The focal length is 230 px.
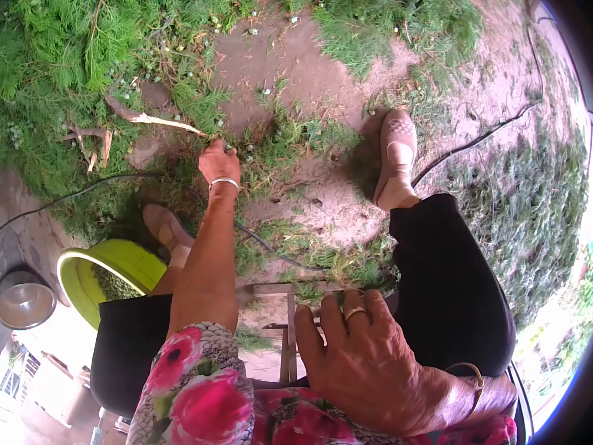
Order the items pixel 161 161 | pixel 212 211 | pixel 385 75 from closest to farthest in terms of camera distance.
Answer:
pixel 212 211 → pixel 385 75 → pixel 161 161

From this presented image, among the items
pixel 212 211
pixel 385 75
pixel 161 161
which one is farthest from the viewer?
pixel 161 161

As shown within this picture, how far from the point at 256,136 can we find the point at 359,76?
0.861 feet

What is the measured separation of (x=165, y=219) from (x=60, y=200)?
1.403ft

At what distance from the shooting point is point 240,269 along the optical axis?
605 mm

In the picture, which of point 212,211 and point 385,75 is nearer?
point 212,211

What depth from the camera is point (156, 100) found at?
0.388m

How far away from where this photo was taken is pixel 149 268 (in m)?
0.485

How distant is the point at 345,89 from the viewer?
0.415 metres

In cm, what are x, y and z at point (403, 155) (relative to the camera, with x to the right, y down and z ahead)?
(22.8, -13.5, 42.8)

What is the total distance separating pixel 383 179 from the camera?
460mm

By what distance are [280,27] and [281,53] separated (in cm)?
6.3

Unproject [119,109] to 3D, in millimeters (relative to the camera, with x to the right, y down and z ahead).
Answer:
(-338, -223, 303)

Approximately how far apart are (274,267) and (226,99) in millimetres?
439

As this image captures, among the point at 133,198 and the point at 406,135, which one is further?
the point at 133,198

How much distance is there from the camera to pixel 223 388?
151 mm

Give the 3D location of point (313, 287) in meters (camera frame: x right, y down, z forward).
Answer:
(0.050, 0.182, 0.621)

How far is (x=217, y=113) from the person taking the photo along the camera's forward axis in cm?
41.4

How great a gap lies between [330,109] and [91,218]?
2.475 ft

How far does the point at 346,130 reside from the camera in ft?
1.497

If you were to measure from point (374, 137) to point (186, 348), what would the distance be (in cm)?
51.0

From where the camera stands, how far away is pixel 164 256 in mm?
581
